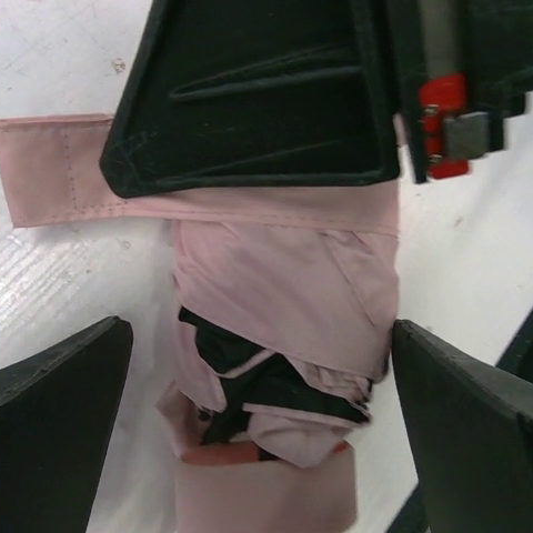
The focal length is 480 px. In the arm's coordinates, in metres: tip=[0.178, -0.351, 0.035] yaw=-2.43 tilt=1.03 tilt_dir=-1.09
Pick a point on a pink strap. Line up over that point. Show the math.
Pink strap: pixel (49, 147)
Spot straight below the gripper: (257, 327)
Gap right in the image ≈ -0.062 m
Gap up in the image ≈ 0.046 m
Image right, in the arm's axes = (cos(yaw), sin(yaw)) = (cos(-2.43), sin(-2.43)) = (-0.757, -0.653)
Image up, in the arm's axes = (-sin(yaw), cos(yaw)) = (0.653, -0.757)
Move = gap right × image right + gap up × image up = -0.062 × (-0.757, -0.653) + 0.046 × (0.653, -0.757) = (0.077, 0.006) m
Target = tip + move = (0.178, -0.351) + (0.077, 0.006) = (0.255, -0.345) m
Length of the move = √(0.077² + 0.006²) = 0.077 m
Lined up before moving (within 0.02 m)? 0.077 ≥ 0.02, so no
